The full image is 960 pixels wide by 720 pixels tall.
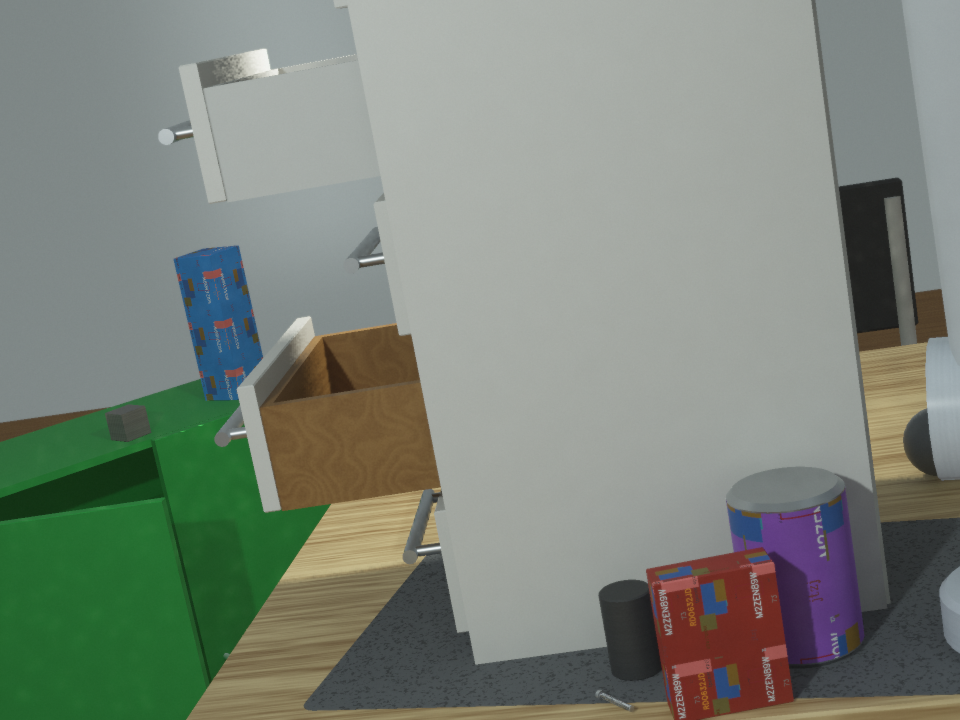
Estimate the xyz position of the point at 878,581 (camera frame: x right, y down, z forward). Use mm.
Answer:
(264, 147, 1003)

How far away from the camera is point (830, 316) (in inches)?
37.90

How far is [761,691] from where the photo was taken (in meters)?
0.902

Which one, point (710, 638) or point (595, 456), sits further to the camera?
point (595, 456)

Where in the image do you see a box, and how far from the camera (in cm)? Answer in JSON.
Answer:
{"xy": [720, 634], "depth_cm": 89.3}

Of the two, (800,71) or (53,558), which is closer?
(800,71)

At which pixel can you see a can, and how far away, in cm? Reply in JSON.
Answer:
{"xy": [804, 557], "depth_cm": 92.3}

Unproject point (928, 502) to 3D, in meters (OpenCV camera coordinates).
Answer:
(0.349, 0.111, 1.178)

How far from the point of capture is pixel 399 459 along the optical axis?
3.378ft

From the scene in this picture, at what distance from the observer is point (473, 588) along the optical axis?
3.359ft

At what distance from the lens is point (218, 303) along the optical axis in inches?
84.63

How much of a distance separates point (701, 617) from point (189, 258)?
55.37 inches

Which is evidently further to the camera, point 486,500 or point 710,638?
point 486,500

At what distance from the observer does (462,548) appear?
1.017m

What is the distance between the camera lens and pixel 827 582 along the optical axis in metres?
0.929

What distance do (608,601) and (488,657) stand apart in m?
0.117

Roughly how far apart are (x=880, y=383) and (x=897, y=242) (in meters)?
1.205

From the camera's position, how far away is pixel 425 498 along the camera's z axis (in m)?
1.196

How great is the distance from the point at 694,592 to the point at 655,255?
216 millimetres
